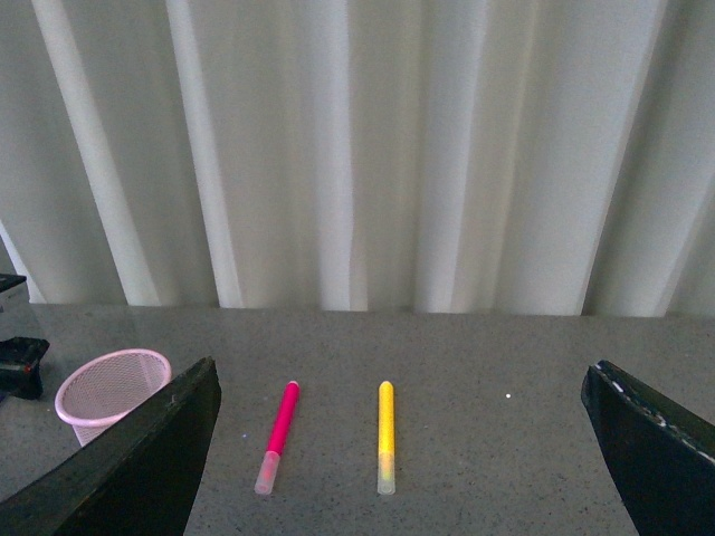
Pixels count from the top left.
gripper lateral delta to the pink pen: 3 in to the left
vertical aim offset for the pink pen, gripper frame: 11 in down
the pink cup lateral offset from jaws: 9 in to the left
